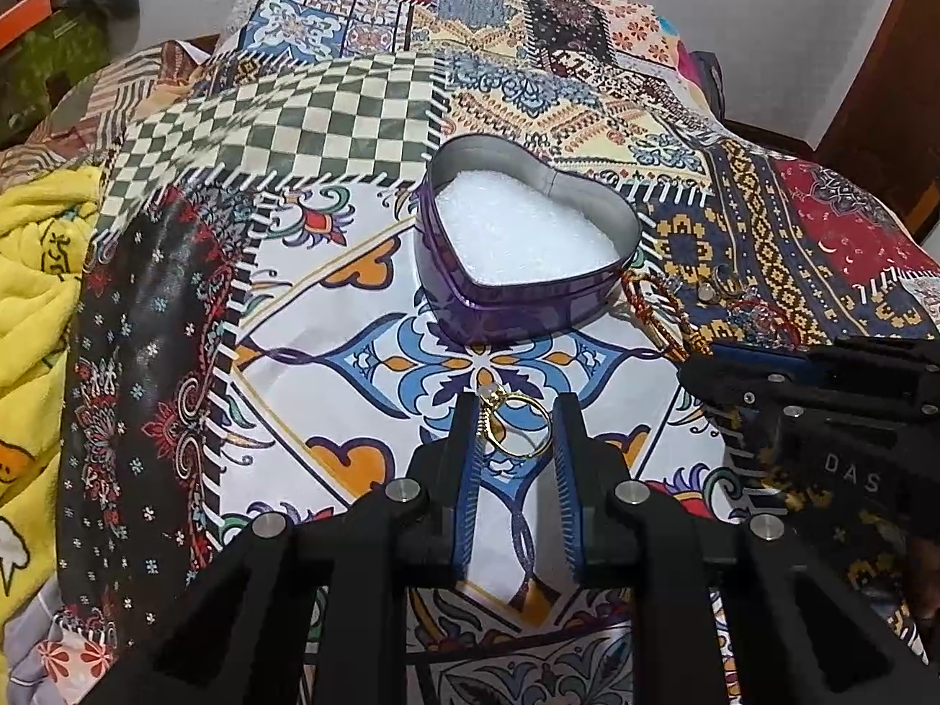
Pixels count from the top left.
> How broad is the purple heart-shaped box seen at (472, 311), in centimeters?
8.5cm.
> If I drew a straight line from the patchwork bedspread seen at (260, 356) to the purple heart-shaped box seen at (472, 311), how long would it be, in centimeters?
8.0cm.
> What's the distance from my viewpoint to the purple heart-shaped box seen at (472, 311), in centimeters?
15.6cm.
